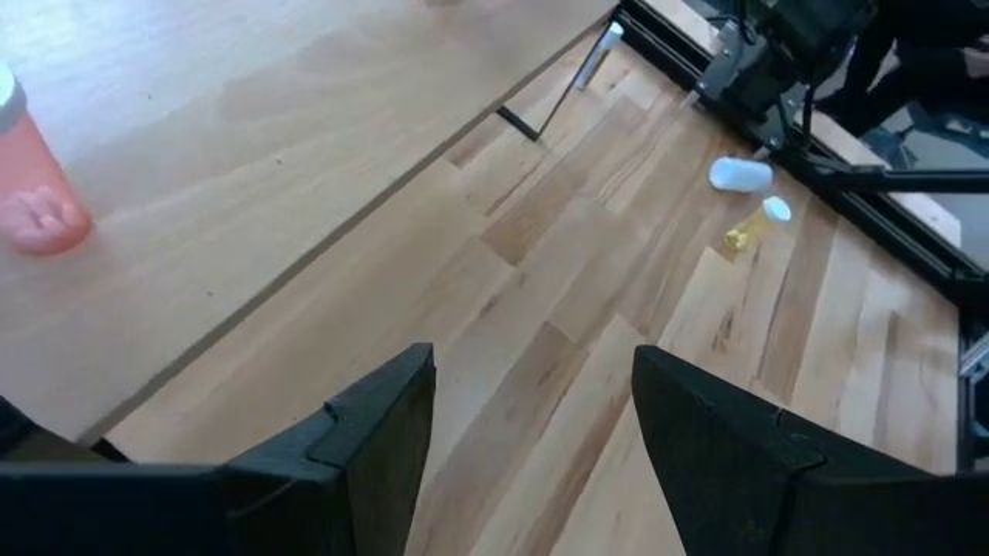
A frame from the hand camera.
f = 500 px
How much more must the gripper move forward for its fingers to be level with the pink bottle at pixel x=33, y=170 in metres?
Counting only the direction the gripper points, the pink bottle at pixel x=33, y=170 is ahead of the jaw tips by 0.041 meters.
To have my jaws aim straight at the pink bottle at pixel x=33, y=170, which way in my camera view: up or down?
To line up on the pink bottle at pixel x=33, y=170, the camera view shows the gripper should go up.
Gripper needs to go left or right to reach the pink bottle at pixel x=33, y=170?
The lateral correction needed for the pink bottle at pixel x=33, y=170 is to the left.
